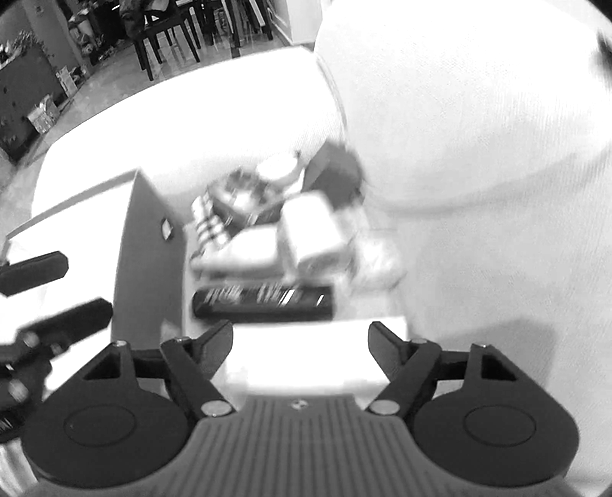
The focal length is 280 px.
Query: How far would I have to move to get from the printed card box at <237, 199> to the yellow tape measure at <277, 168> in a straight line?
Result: 69 mm
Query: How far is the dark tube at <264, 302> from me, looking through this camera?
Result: 254 mm
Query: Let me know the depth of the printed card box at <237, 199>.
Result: 315 mm
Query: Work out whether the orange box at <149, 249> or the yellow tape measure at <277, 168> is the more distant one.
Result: the yellow tape measure
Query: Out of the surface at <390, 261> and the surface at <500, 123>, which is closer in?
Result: the surface at <500, 123>
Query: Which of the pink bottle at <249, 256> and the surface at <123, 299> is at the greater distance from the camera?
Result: the pink bottle at <249, 256>
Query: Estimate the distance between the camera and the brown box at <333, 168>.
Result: 304 mm
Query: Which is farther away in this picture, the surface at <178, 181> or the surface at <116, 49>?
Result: the surface at <116, 49>
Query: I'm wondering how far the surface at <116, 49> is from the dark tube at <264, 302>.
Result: 5239 mm
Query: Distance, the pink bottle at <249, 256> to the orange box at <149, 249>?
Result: 101 mm
